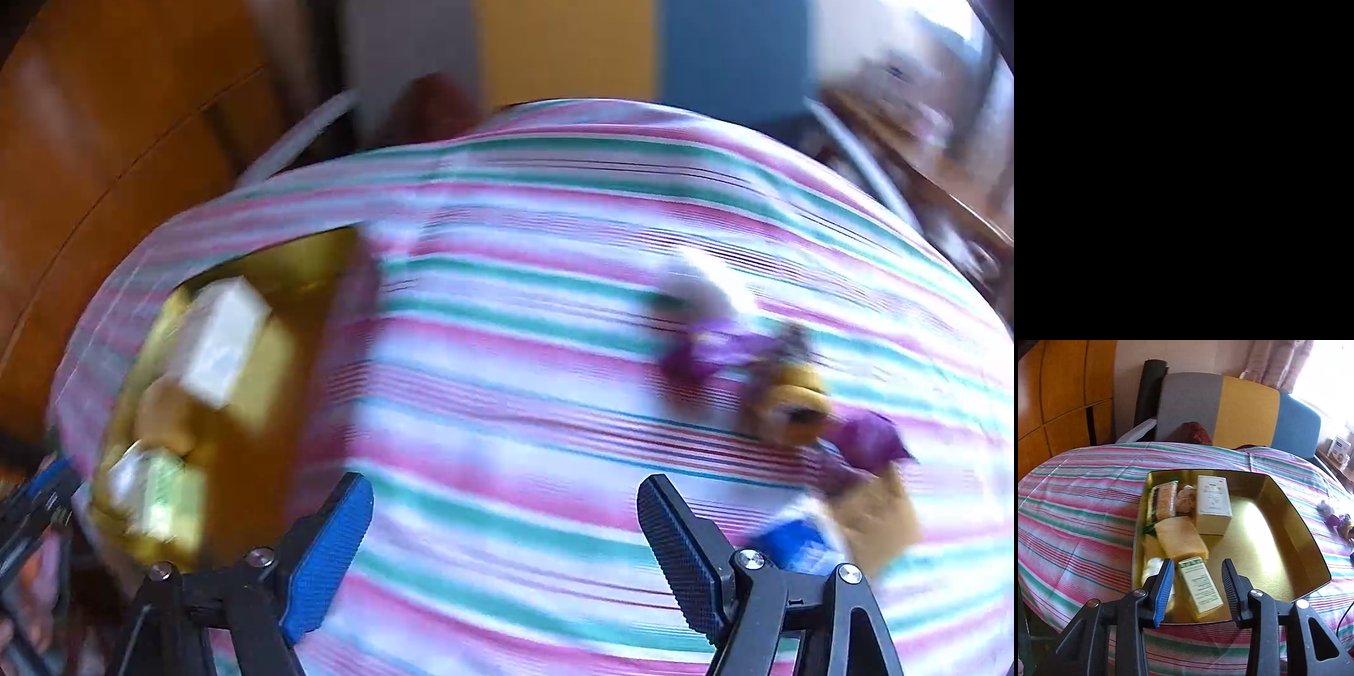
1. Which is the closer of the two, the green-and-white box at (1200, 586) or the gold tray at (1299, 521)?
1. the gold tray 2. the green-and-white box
2
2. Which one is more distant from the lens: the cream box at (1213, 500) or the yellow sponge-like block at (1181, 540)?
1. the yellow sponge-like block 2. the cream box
2
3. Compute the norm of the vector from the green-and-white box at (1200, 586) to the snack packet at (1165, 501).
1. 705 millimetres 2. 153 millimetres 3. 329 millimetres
2
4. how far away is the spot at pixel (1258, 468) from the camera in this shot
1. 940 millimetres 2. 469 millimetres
2
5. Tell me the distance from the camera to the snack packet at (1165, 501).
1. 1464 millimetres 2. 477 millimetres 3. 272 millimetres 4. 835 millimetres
3
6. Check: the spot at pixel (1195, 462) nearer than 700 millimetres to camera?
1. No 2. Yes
2
